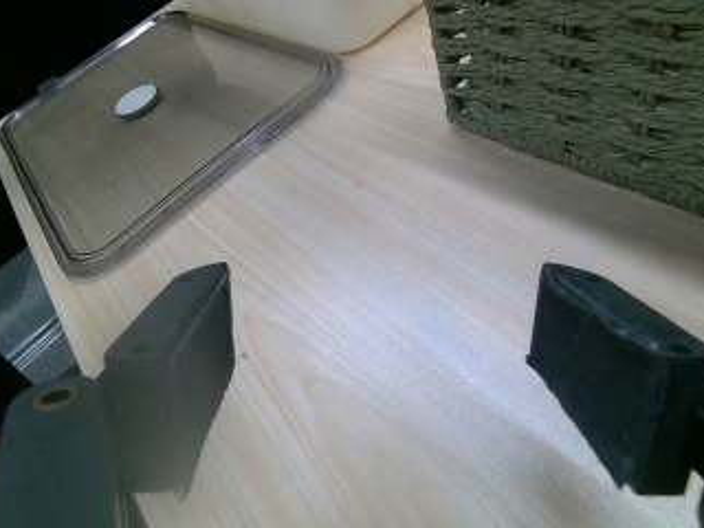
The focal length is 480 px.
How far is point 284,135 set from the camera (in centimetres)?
27.1

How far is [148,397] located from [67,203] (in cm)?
28.9

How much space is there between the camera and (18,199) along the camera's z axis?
329mm

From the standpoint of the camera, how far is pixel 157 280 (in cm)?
23.1

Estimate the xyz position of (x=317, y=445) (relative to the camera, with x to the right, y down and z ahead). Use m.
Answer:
(-0.011, 0.059, 0.155)

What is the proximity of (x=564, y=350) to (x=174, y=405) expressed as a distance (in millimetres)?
68

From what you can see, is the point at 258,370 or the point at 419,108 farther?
the point at 419,108

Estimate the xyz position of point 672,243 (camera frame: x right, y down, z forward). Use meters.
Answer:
(0.104, -0.007, 0.157)

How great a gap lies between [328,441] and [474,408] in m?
0.047

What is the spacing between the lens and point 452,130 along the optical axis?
22.6cm

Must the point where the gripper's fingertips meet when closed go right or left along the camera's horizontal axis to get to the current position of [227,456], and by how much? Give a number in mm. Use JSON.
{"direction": "left", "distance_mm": 49}

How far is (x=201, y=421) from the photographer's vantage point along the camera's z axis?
0.080 meters

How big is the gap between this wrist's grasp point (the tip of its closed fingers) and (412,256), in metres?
0.079

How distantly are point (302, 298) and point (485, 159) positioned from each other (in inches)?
3.89

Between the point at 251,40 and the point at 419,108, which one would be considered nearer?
the point at 419,108

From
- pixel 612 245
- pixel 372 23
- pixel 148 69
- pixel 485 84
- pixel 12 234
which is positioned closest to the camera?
pixel 612 245

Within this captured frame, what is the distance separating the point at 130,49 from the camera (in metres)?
0.446

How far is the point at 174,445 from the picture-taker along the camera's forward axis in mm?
69

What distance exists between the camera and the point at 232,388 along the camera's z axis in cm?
17.9

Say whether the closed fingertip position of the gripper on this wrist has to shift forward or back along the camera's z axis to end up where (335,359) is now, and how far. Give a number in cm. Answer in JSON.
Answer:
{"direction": "forward", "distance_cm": 5.9}

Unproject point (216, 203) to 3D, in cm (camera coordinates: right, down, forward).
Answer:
(-7.2, -3.2, 25.3)

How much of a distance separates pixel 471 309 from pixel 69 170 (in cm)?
30.3

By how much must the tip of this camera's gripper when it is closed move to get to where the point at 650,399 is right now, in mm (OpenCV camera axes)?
(36, 13, -45)

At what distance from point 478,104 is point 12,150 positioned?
14.89 inches

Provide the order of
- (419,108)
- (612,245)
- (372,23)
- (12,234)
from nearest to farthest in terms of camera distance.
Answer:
(612,245), (419,108), (372,23), (12,234)

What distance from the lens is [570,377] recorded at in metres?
0.087

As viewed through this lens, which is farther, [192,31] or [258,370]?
[192,31]
